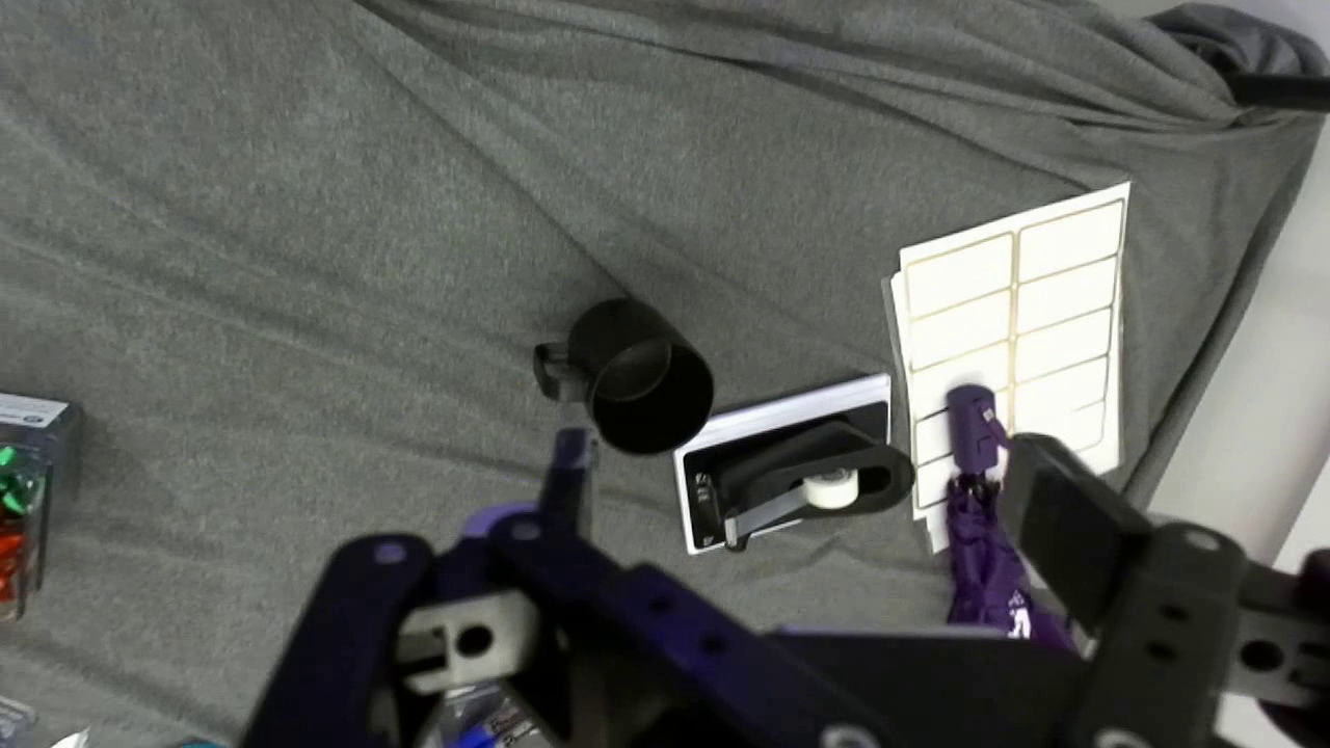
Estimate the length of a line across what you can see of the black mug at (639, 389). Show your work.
True size ≈ 11.2 cm
Edges: (573, 326), (691, 438)
Size in the image = √((691 - 573)² + (438 - 326)²) = 163 px
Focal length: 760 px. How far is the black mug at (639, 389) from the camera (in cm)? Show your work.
Distance = focal length · true size / size in the image = 760 · 11.2 / 163 = 52.2 cm
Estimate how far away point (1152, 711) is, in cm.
7.3
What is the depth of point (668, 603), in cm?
9.2
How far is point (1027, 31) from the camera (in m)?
0.524
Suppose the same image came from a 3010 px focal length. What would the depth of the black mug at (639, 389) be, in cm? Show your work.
Distance = focal length · true size / size in the image = 3010 · 11.2 / 163 = 206.8 cm
